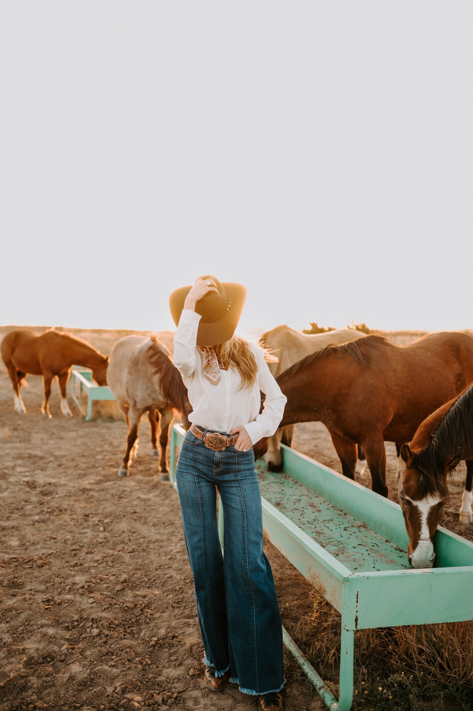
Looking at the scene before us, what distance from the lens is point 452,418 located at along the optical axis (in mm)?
2422

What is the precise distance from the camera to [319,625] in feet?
8.53

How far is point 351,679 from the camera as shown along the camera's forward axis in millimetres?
1862

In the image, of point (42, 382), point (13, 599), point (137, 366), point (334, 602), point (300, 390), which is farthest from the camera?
point (42, 382)

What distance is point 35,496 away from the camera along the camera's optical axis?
4742mm

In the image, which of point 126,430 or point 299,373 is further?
point 126,430

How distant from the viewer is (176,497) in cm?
485

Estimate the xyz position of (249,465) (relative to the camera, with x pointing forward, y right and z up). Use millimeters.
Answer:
(2008, 57, -494)

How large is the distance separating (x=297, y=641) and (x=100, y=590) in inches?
55.0

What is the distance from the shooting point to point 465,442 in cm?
238

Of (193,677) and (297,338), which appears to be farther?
(297,338)

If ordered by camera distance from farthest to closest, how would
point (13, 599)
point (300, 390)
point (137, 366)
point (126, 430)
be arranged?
point (126, 430) → point (137, 366) → point (300, 390) → point (13, 599)

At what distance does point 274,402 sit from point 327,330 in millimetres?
5763

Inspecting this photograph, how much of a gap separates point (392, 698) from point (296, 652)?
1.62 ft

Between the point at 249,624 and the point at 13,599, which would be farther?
the point at 13,599

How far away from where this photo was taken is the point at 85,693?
2115 millimetres

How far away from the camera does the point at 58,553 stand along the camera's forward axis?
11.6 feet

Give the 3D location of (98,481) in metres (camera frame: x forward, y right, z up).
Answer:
(5.34, -1.65, -1.50)

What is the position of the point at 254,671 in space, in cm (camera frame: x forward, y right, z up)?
(199, 8, -141)

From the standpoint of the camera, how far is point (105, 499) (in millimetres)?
4762

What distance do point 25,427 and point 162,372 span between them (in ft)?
14.3

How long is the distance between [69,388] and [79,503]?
8978 mm

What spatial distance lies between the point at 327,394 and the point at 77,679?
2583 mm
